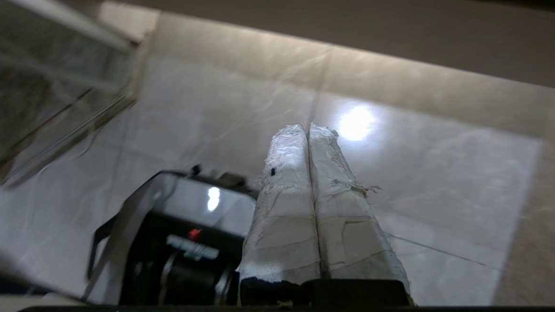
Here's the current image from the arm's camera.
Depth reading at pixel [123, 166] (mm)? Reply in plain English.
It's 1006 mm away.
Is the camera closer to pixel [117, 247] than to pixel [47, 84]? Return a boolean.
true
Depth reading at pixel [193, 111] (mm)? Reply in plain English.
Maybe 947 mm.
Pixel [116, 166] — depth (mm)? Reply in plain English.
Roughly 1012 mm.
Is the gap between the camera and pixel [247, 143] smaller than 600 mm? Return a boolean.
false
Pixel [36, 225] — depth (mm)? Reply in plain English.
The depth is 1096 mm.
